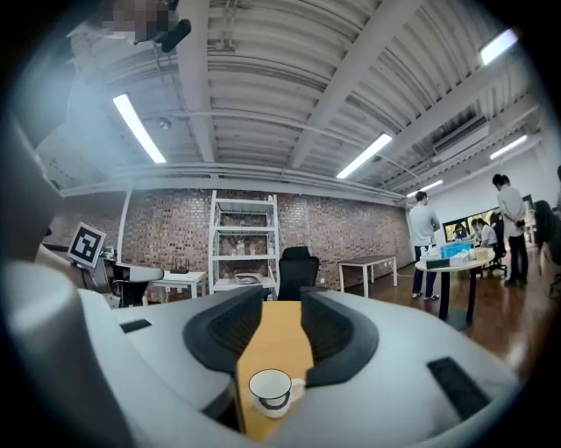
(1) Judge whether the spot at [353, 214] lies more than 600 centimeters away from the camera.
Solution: no
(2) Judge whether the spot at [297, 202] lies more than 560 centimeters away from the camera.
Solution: no
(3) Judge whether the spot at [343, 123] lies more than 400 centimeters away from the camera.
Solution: no
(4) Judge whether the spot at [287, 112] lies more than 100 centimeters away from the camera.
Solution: yes
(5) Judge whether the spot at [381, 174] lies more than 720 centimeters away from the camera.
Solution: no
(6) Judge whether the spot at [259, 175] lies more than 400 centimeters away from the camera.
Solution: no
